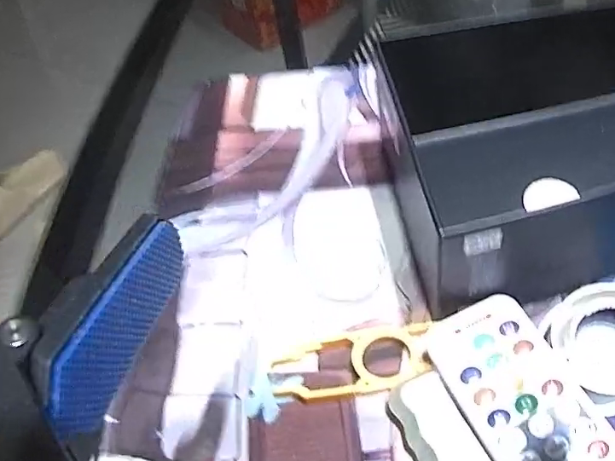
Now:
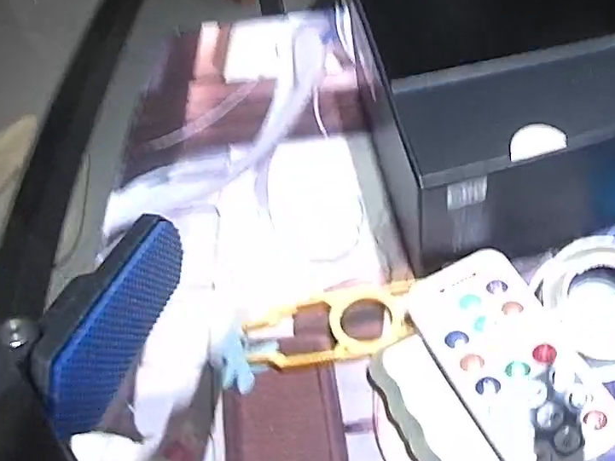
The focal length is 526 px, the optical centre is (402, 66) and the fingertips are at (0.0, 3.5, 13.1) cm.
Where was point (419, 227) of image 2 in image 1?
[438, 273]
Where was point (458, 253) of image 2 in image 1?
[474, 297]
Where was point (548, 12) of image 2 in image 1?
[562, 69]
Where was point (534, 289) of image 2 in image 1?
[543, 332]
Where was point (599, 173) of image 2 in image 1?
[608, 223]
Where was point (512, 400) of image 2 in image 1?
[521, 430]
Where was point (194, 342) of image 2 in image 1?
[222, 374]
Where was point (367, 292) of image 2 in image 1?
[387, 331]
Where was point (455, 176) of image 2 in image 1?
[472, 227]
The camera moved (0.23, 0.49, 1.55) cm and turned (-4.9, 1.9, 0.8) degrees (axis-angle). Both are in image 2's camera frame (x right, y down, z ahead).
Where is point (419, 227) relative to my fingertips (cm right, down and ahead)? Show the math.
Match in image 1: (438, 273)
Lens distortion: small
Corrected for the turn = (438, 273) rotated by (4.9, -1.9, -0.8) degrees = (422, 222)
Shift in y = 222 - 227 = -5 px, too small to triangulate
Estimated depth ≈ 16.2 cm
Right of the camera ≈ 0.5 cm
Down from the camera ≈ 5.2 cm
From the fingertips = (right, down, depth) - fingertips = (0.5, 5.2, 16.2) - (0.0, 3.5, 13.1) = (0.5, 1.7, 3.1) cm
Between the fingers? no
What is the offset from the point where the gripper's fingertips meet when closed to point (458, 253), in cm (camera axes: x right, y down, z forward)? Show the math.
Match in image 1: (474, 297)
Lens distortion: too large to triangulate
Estimated depth ≈ 17.8 cm
Right of the camera ≈ 2.0 cm
Down from the camera ≈ 6.7 cm
From the fingertips = (right, down, depth) - fingertips = (2.0, 6.7, 17.8) - (0.0, 3.5, 13.1) = (2.0, 3.2, 4.7) cm
Between the fingers? no
